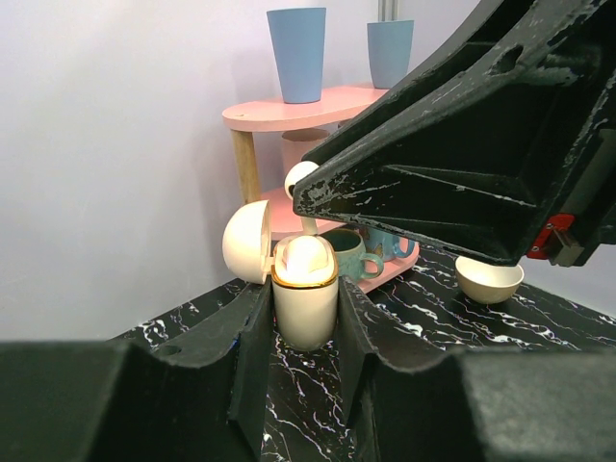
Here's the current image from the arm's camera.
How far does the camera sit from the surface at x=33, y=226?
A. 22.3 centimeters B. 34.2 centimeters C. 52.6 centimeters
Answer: C
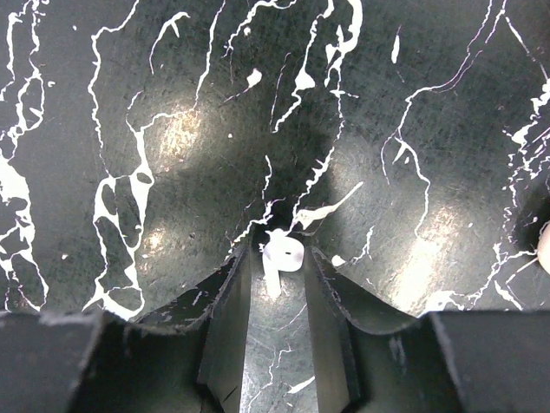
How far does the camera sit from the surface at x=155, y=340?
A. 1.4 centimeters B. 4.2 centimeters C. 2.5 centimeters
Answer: B
